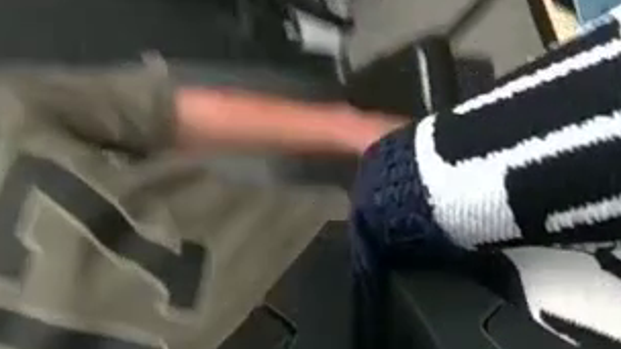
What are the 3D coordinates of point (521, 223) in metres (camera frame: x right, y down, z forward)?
(0.027, 0.006, 0.086)

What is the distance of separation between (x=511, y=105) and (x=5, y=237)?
1.893 ft

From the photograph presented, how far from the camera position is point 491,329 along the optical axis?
0.069 meters

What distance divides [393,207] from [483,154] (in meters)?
0.014

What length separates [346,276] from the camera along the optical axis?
3.30 inches

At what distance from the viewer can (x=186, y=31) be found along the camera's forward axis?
245.6 cm

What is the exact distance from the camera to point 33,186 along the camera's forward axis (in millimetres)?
595

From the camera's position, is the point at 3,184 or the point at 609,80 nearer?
the point at 609,80

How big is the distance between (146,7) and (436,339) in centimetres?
251.2

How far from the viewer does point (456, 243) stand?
88 millimetres

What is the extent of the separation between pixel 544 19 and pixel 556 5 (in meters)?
0.029

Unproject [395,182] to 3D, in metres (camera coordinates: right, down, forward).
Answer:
(0.012, 0.001, 0.092)

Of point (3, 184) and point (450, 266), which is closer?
point (450, 266)

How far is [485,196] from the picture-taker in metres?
0.086

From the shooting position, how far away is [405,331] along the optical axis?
0.078 metres

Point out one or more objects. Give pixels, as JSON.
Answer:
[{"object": "olive shirt", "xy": [52, 250]}]

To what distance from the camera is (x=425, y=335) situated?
7.0cm
